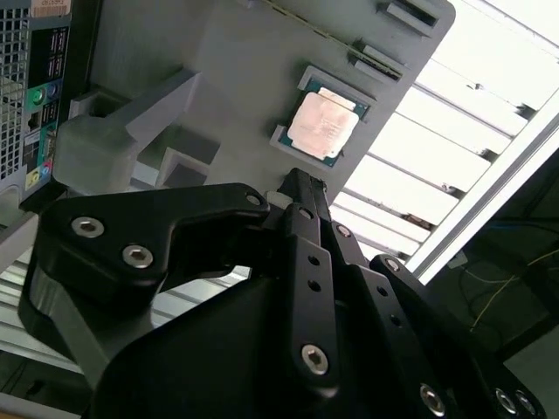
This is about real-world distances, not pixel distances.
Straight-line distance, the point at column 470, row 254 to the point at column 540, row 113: 120.2 centimetres.
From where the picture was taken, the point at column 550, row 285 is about 131.9 centimetres away.
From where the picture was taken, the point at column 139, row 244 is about 7.4 centimetres away.
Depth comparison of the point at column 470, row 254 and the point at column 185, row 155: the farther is the point at column 470, row 254.
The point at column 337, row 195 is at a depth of 30.2 centimetres.
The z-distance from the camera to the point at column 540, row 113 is 26.2 centimetres.
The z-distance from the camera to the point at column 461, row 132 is 27.3 centimetres.
